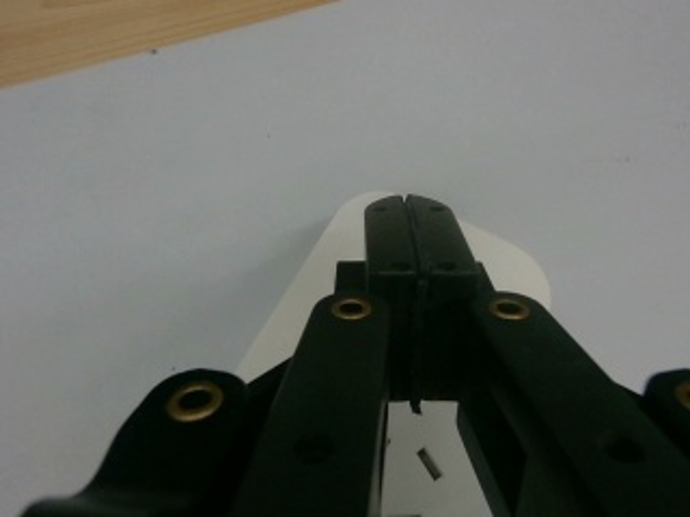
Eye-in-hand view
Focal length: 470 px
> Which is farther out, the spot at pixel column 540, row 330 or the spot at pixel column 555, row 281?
Farther: the spot at pixel column 555, row 281
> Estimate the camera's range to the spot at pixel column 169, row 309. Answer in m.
It's about 0.160 m away.
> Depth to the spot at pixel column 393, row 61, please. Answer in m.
Looks like 0.214 m.
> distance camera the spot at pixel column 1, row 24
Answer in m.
It's about 0.241 m away.
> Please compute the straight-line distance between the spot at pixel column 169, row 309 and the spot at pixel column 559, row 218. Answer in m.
Roughly 0.146 m.
